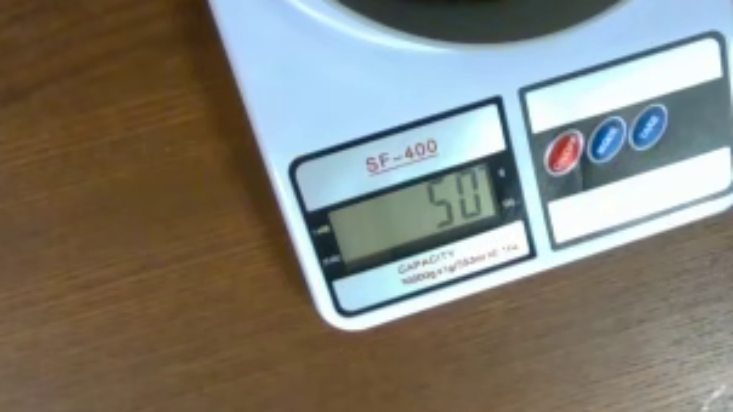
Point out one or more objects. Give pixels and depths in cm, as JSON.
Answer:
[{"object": "white scale", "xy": [299, 100], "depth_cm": 23.6}]

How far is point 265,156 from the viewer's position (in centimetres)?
23.9

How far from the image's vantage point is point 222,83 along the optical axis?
0.839 ft

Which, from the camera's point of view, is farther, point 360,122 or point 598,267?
point 598,267

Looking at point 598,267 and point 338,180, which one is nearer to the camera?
point 338,180

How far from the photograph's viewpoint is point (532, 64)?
0.239 meters

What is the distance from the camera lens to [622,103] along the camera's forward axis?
0.804ft

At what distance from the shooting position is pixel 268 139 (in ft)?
0.778

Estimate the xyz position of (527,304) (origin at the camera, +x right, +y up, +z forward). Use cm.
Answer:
(5.8, -3.5, 27.8)

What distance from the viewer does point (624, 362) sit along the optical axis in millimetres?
285

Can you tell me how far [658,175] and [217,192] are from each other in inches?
5.70

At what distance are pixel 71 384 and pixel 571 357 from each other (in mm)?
175

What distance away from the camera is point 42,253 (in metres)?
0.262

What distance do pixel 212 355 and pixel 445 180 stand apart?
10.1cm

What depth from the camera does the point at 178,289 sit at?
268mm

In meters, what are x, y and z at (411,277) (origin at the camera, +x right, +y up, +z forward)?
(0.015, -0.023, 0.255)

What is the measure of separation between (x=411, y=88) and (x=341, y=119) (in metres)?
0.023
